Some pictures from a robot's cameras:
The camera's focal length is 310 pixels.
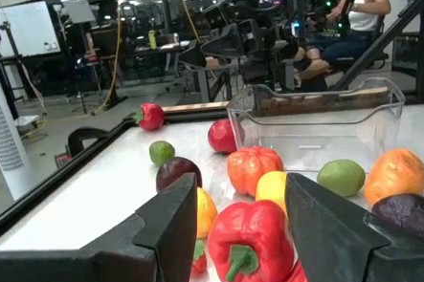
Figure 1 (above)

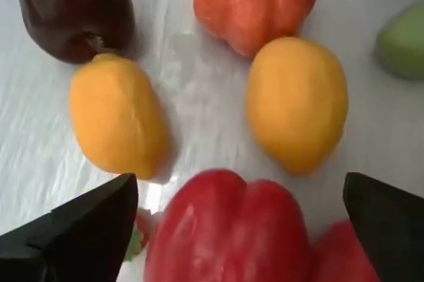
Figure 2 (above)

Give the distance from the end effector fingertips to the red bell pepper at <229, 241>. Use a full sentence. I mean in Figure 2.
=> The red bell pepper at <229, 241> lies roughly 3.5 cm from the fingertips.
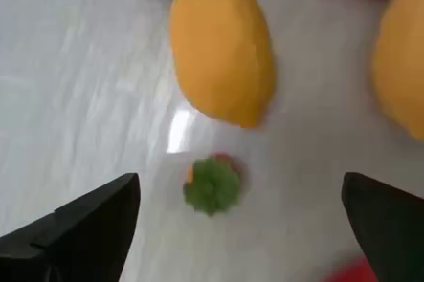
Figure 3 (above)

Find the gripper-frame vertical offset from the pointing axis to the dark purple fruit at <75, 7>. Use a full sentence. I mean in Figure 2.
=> Aligning the fingers with the dark purple fruit at <75, 7>, as seen in the wrist camera, takes a vertical move of 6.3 cm up.
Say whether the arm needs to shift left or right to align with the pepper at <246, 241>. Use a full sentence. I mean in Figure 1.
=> Compared with the jaws, the pepper at <246, 241> is off to the right.
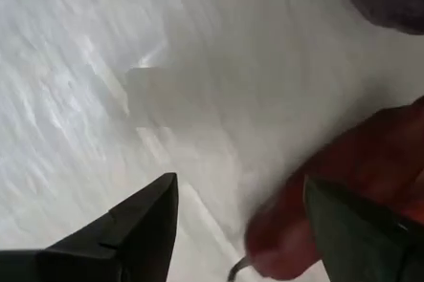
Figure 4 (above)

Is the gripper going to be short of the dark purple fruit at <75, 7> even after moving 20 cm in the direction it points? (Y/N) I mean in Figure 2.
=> N.
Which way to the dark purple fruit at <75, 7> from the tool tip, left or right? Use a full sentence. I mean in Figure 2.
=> The dark purple fruit at <75, 7> is positioned to the gripper's left.
